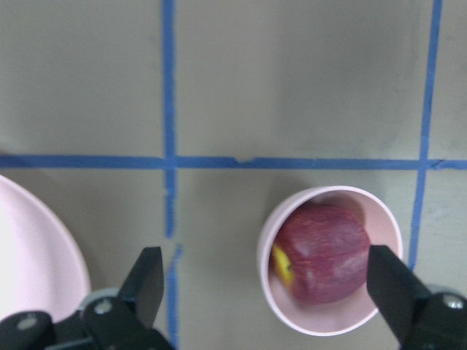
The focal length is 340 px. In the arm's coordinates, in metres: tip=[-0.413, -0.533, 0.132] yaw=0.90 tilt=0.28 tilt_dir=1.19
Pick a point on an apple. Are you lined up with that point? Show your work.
Apple: pixel (322, 242)
Going straight down, the gripper lands at: (214, 200)
Error right in the picture ≈ 0.070 m
Error up in the picture ≈ -0.024 m
Picture right, in the arm's axes = (cos(yaw), sin(yaw)) = (cos(0.90), sin(0.90)) = (0.622, 0.783)
Picture up, in the arm's axes = (-sin(yaw), cos(yaw)) = (-0.783, 0.622)
Move = error right × picture right + error up × picture up = 0.070 × (0.622, 0.783) + (-0.024) × (-0.783, 0.622) = (0.062, 0.040) m
Target = tip + move = (-0.413, -0.533) + (0.062, 0.040) = (-0.351, -0.493) m
Length of the move = √(0.062² + 0.040²) = 0.074 m
Lined up (within 0.02 m)? 0.074 ≥ 0.02, so no
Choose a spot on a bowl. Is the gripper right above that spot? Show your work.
Bowl: pixel (333, 319)
Going straight down, the gripper lands at: (214, 200)
Error right in the picture ≈ 0.089 m
Error up in the picture ≈ -0.096 m
Picture right, in the arm's axes = (cos(yaw), sin(yaw)) = (cos(0.90), sin(0.90)) = (0.622, 0.783)
Picture up, in the arm's axes = (-sin(yaw), cos(yaw)) = (-0.783, 0.622)
Move = error right × picture right + error up × picture up = 0.089 × (0.622, 0.783) + (-0.096) × (-0.783, 0.622) = (0.131, 0.010) m
Target = tip + move = (-0.413, -0.533) + (0.131, 0.010) = (-0.282, -0.523) m
Length of the move = √(0.131² + 0.010²) = 0.131 m
Lined up (within 0.02 m)? 0.131 ≥ 0.02, so no
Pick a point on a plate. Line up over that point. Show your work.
Plate: pixel (44, 275)
Going straight down, the gripper lands at: (214, 200)
Error right in the picture ≈ -0.131 m
Error up in the picture ≈ -0.046 m
Picture right, in the arm's axes = (cos(yaw), sin(yaw)) = (cos(0.90), sin(0.90)) = (0.622, 0.783)
Picture up, in the arm's axes = (-sin(yaw), cos(yaw)) = (-0.783, 0.622)
Move = error right × picture right + error up × picture up = -0.131 × (0.622, 0.783) + (-0.046) × (-0.783, 0.622) = (-0.045, -0.131) m
Target = tip + move = (-0.413, -0.533) + (-0.045, -0.131) = (-0.458, -0.664) m
Length of the move = √((-0.045)² + (-0.131)²) = 0.139 m
Lined up already (within 0.02 m)? 0.139 ≥ 0.02, so no
